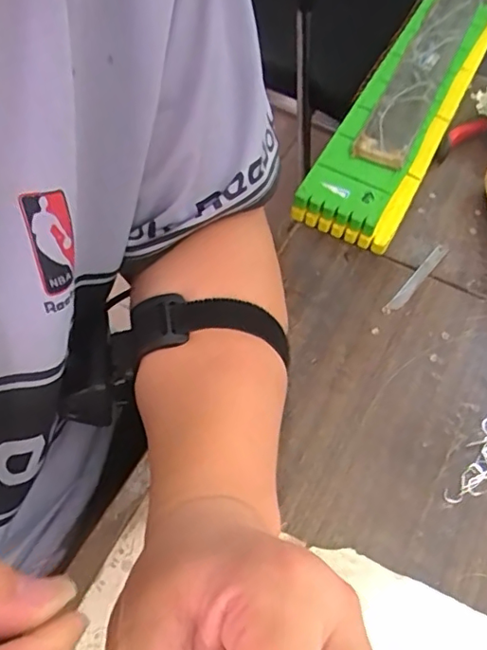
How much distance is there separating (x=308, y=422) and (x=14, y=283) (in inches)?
7.62

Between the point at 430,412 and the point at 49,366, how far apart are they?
9.42 inches

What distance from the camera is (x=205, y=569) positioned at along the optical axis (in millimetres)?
183

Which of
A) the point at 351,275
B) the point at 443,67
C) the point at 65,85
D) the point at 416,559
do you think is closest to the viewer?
the point at 65,85

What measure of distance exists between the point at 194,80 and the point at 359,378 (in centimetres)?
20.7

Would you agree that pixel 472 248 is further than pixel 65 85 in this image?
Yes

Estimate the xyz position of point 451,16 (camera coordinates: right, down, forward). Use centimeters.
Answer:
(20.9, -30.8, 59.0)

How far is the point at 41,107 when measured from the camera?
0.237 meters

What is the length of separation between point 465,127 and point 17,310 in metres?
0.415

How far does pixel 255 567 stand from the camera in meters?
0.172

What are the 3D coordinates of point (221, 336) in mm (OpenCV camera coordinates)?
(-12, 7, 302)

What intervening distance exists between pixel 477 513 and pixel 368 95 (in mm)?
367

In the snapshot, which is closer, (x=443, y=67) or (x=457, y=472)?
(x=457, y=472)

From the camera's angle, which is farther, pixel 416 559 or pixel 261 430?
pixel 416 559

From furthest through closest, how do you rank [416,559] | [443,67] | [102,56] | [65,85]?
[443,67] > [416,559] > [102,56] > [65,85]

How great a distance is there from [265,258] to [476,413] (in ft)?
0.568

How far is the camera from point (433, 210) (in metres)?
0.475

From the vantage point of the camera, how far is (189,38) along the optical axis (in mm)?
274

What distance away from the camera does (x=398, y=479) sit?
34.4cm

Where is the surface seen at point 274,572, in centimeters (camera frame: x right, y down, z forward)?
(0.9, 7.6, 16.8)

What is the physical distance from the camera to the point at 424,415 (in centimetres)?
36.7

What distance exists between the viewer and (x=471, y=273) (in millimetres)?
436

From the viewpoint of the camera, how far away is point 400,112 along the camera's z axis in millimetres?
494
